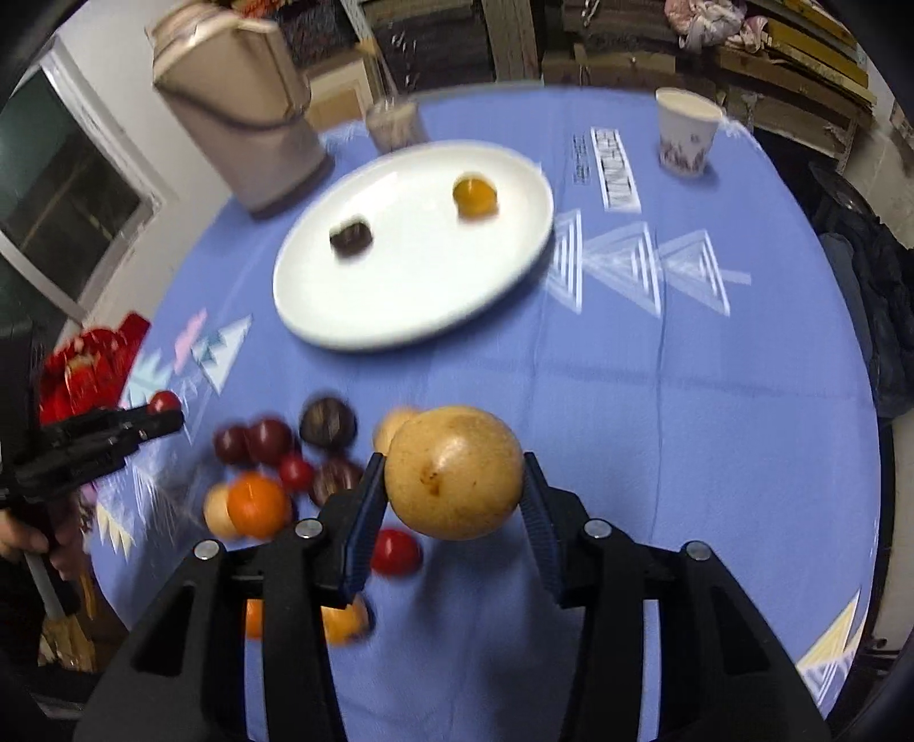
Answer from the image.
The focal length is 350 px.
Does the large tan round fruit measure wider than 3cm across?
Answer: yep
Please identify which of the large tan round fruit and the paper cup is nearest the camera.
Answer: the large tan round fruit
